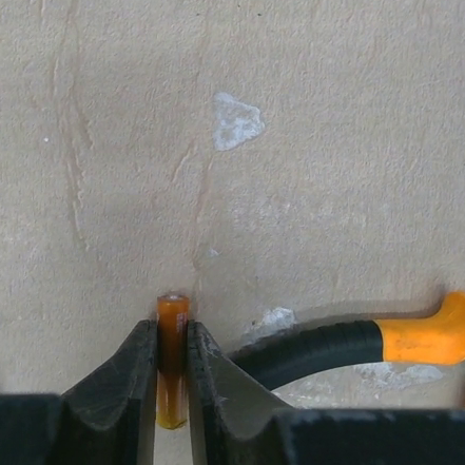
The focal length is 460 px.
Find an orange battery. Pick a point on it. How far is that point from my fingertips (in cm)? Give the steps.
Where the fingertips would meet: pixel (173, 333), depth ≈ 14.8 cm
Orange battery: pixel (172, 304), depth ≈ 14.5 cm
Forward = object depth − fingertip depth = 14.5 − 14.8 = -0.3 cm
Right of the fingertips ≈ 0.0 cm
Down from the fingertips ≈ -1.0 cm
Total distance = √(forward² + right² + down²) = √((-0.3)² + 0.0² + (-1.0)²) = 1.0 cm
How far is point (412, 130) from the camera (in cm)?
14.4
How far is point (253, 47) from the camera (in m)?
0.140
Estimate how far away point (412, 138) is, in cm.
14.4
